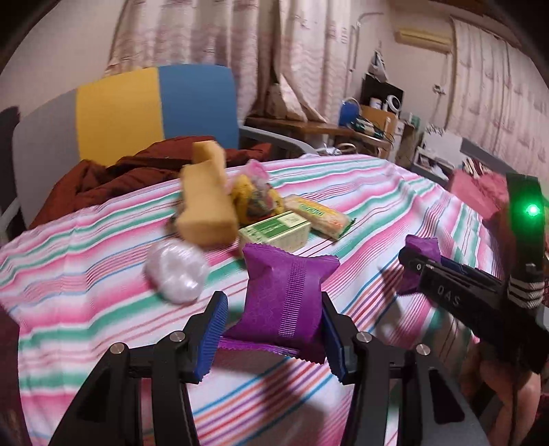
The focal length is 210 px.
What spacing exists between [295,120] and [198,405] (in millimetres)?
1324

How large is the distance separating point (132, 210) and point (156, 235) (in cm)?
8.9

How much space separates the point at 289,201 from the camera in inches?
10.80

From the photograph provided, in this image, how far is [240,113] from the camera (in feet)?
3.417

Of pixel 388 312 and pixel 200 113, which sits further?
pixel 200 113

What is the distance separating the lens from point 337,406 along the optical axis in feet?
0.324

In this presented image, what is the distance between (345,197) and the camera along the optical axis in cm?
35.1

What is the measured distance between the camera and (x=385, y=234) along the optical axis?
26.4cm

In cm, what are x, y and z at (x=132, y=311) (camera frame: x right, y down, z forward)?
(-11.4, 5.9, 14.1)

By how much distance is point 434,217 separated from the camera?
276mm

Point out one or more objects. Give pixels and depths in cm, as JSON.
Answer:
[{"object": "striped tablecloth", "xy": [377, 205], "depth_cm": 33.6}, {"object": "purple packet", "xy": [285, 298], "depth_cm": 9.2}]

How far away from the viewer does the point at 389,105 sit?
1702 millimetres

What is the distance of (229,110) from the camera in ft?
2.818

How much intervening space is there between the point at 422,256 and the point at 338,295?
87 millimetres

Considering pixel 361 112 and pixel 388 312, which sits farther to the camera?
pixel 361 112

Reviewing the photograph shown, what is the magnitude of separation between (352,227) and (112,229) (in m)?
0.327

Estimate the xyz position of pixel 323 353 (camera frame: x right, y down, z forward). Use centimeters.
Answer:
(2.6, 5.5, 9.0)

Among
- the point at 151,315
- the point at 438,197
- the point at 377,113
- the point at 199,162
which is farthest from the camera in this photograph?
the point at 377,113
